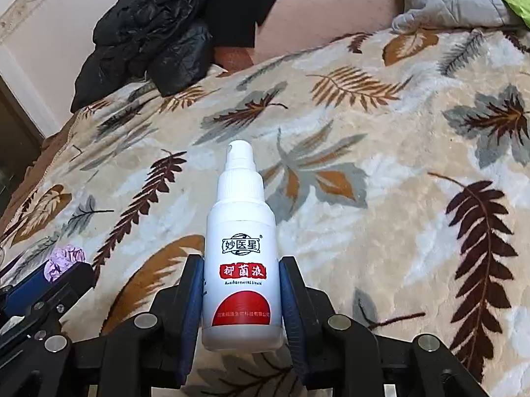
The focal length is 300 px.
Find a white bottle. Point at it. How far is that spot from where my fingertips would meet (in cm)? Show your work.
Where the fingertips would meet: at (241, 269), depth ≈ 12.9 cm
White bottle: at (242, 308), depth ≈ 9.7 cm
Ahead = object depth − fingertip depth = 9.7 − 12.9 = -3.2 cm
Right of the fingertips ≈ 0.0 cm
Down from the fingertips ≈ 0.5 cm
Distance = √(ahead² + right² + down²) = √((-3.2)² + 0.0² + 0.5²) = 3.2 cm
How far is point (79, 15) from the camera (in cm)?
85.0
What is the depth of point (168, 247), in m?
0.306
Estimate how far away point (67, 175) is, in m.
0.548
